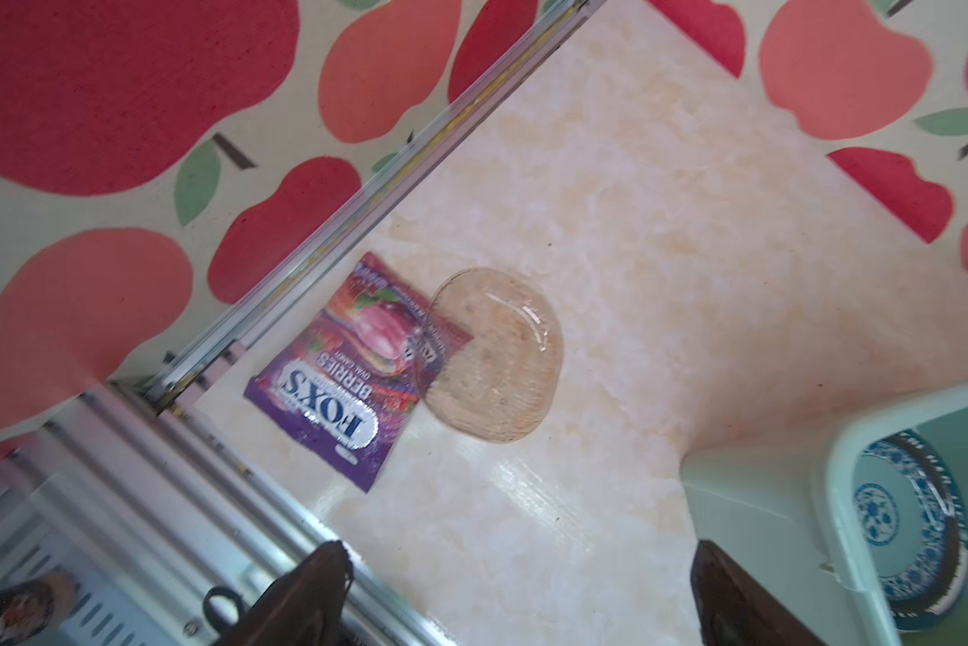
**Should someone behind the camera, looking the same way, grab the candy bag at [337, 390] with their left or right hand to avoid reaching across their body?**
Left

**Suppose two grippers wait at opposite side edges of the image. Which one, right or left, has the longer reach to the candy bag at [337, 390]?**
Right

